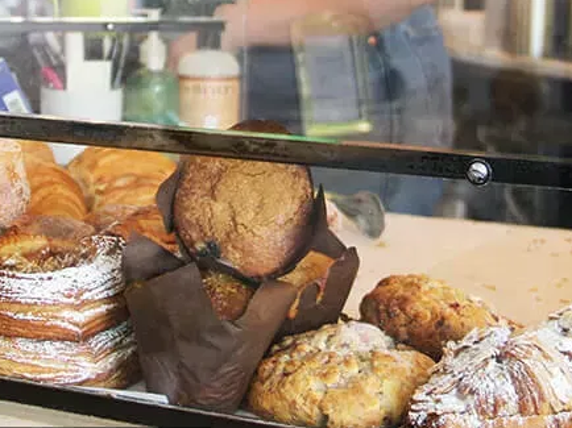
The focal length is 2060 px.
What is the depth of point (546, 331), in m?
1.449
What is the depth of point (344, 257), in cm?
152.6
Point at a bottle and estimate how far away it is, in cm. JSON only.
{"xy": [152, 86], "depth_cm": 186.4}
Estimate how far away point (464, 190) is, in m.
1.465
